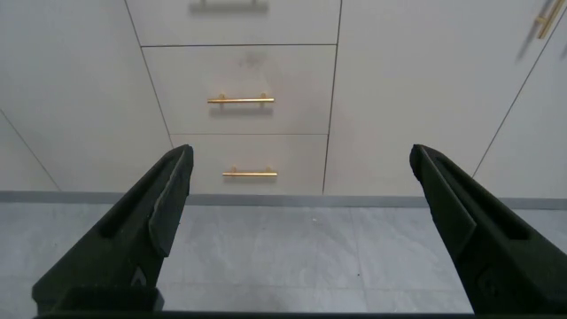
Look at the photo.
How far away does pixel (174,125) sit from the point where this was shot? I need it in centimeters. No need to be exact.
I'd estimate 73 centimeters.
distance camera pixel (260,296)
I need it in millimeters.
Maybe 752 millimeters.
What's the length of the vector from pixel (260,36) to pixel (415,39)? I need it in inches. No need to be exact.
That's roughly 12 inches.
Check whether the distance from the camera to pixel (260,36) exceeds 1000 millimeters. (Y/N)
N
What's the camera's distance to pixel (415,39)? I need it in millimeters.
I'd estimate 583 millimeters.
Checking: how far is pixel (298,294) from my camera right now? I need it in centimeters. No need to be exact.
It's roughly 75 centimeters from the lens.
